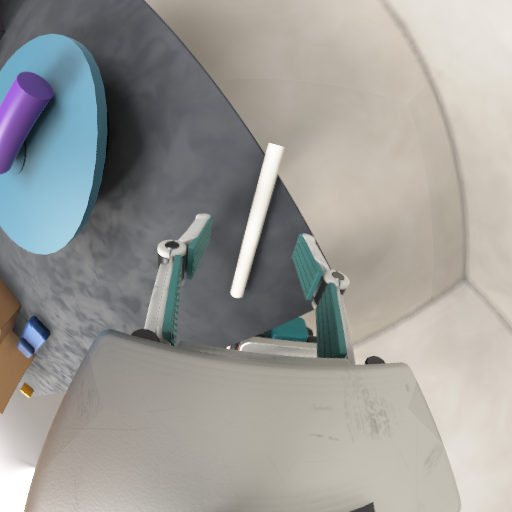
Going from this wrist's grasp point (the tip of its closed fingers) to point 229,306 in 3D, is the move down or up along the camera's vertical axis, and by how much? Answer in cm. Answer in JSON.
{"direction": "down", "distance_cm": 6.5}

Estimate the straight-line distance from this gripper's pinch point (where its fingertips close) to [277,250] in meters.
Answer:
0.05

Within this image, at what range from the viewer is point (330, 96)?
71.9 centimetres

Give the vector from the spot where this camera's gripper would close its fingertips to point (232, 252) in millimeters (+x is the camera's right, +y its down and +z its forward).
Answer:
(-21, 4, 45)

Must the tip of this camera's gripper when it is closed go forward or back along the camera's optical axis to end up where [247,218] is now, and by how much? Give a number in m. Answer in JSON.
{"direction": "forward", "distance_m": 0.028}

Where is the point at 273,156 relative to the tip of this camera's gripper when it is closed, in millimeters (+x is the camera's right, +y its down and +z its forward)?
(15, -69, -11)

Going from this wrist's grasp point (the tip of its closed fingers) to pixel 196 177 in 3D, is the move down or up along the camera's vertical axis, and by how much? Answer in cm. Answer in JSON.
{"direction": "up", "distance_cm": 6.0}

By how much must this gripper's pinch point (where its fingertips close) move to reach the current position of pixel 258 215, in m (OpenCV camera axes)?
(0.003, -0.026, 0.013)

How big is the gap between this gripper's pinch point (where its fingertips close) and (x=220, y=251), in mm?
56

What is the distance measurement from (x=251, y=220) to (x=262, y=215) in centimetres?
1.0

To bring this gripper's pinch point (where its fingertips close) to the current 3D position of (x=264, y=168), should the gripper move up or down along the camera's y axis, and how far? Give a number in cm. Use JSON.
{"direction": "up", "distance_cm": 6.1}

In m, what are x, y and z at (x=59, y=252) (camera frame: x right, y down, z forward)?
(-0.256, -0.005, 0.215)

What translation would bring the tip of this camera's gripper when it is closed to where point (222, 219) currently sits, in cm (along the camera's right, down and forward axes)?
(-2.9, -2.6, 2.9)

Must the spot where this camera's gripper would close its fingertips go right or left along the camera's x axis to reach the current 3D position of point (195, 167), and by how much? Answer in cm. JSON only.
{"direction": "left", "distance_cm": 5.0}

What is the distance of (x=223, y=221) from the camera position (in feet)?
0.66

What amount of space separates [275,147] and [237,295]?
0.475ft

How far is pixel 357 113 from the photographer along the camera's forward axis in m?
0.75

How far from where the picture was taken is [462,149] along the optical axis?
2.308 feet

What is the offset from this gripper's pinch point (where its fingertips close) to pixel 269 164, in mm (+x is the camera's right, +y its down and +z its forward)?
(12, -63, -8)
